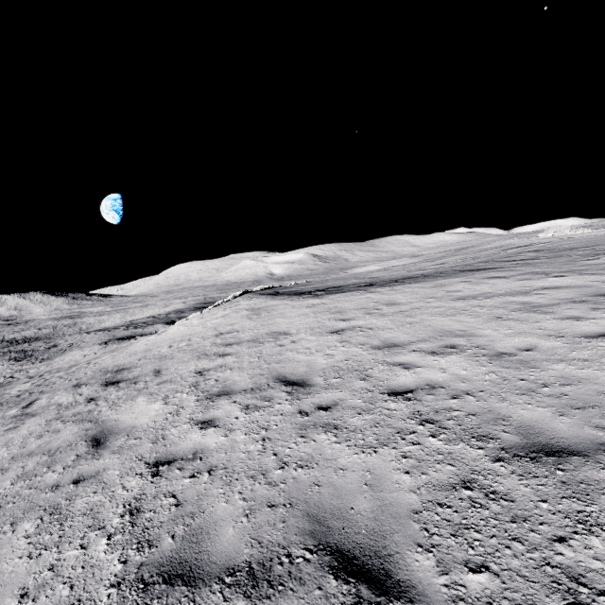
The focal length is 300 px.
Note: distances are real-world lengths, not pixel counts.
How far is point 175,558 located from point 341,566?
169cm

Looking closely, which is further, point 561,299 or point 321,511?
point 561,299

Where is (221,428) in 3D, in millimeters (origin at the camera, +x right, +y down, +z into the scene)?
(-1454, 2270, 5441)

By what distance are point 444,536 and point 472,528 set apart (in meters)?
0.26

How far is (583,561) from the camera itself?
7.57 feet

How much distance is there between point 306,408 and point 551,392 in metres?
3.78

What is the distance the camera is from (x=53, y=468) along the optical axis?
549cm

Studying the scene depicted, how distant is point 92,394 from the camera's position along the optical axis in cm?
981

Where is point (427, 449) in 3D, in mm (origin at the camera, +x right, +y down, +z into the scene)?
(1588, 1864, 3836)

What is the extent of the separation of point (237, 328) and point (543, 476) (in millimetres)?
11029

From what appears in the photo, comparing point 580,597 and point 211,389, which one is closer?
point 580,597

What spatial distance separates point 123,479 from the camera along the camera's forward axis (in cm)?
461

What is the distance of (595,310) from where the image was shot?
23.0 feet

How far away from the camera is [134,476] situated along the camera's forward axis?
4.61 metres

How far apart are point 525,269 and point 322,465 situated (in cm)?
1218

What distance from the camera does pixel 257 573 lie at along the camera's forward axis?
2713 mm

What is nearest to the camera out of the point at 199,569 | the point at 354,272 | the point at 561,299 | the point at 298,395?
the point at 199,569

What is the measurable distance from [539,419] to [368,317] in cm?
629

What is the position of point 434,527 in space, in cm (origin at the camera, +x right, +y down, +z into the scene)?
(123, 210, 282)

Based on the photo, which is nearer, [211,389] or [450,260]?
[211,389]

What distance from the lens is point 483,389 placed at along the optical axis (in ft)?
16.0

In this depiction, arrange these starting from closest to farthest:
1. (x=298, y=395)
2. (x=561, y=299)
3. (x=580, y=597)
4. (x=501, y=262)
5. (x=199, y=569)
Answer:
1. (x=580, y=597)
2. (x=199, y=569)
3. (x=298, y=395)
4. (x=561, y=299)
5. (x=501, y=262)

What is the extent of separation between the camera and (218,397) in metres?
6.77
